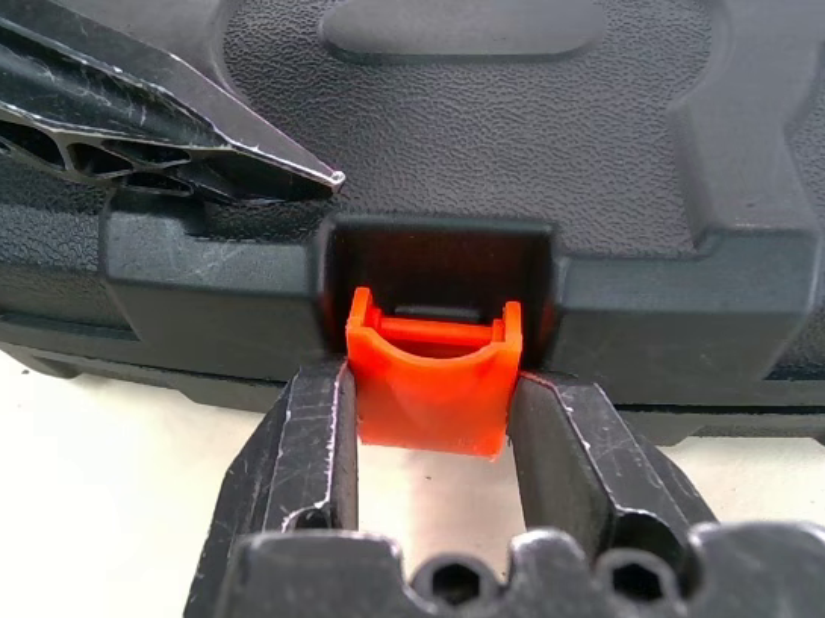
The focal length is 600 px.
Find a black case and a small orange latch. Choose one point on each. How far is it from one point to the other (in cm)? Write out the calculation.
Black case: at (650, 170), depth ~ 9.9 cm
Small orange latch: at (435, 379), depth ~ 9.1 cm
Difference in the image plane ~ 5.0 cm
Depth difference = 9.9 - 9.1 = 0.8 cm
Total distance = sqrt(difference in the image plane**2 + depth difference**2) = sqrt(5.0**2 + 0.8**2) = 5.1 cm
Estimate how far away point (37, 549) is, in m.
0.134
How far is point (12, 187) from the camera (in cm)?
10.7
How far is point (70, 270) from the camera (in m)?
0.103
